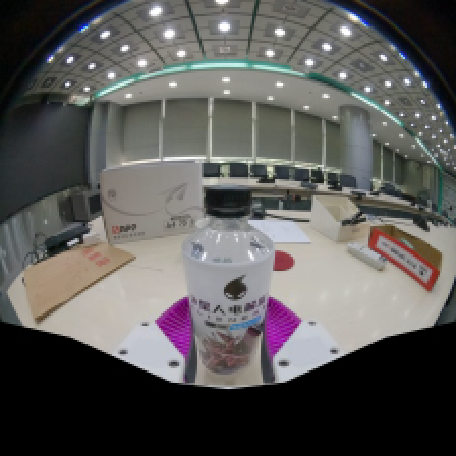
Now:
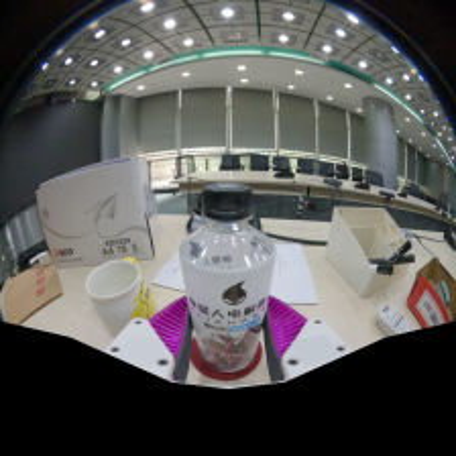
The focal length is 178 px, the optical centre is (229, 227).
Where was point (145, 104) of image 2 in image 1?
[130, 113]
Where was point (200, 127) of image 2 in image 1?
[182, 136]
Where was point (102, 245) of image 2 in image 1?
[167, 220]
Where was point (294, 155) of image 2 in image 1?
[270, 163]
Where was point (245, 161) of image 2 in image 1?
[225, 169]
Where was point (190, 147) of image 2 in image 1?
[172, 156]
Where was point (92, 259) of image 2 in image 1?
[155, 232]
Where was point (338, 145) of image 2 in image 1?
[313, 152]
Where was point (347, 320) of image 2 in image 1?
[330, 249]
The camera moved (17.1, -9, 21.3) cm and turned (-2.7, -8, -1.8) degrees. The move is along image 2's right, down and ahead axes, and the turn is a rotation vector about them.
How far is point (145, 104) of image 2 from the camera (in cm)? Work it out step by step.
In image 1: (130, 113)
Lens distortion: too large to triangulate
Depth by eye ≈ 389.4 cm
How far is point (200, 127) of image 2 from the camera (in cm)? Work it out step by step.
In image 1: (182, 136)
Lens distortion: too large to triangulate
Depth by eye ≈ 434.7 cm
